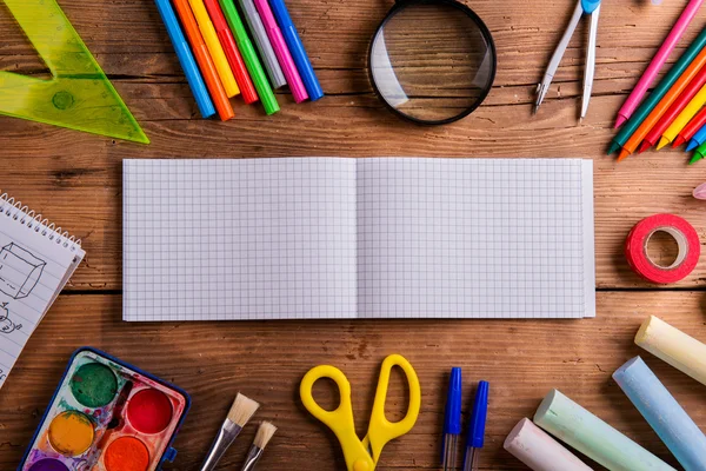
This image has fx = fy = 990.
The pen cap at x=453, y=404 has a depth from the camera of 0.627 m.
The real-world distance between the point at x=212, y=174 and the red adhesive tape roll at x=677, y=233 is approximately 0.298 m.
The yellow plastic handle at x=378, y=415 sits 0.629 m from the camera.
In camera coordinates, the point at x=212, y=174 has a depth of 0.638 m.
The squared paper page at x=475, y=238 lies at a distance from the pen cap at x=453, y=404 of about 0.106 m.
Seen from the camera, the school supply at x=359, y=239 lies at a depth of 0.636 m.
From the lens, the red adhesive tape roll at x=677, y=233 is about 0.628 m away.
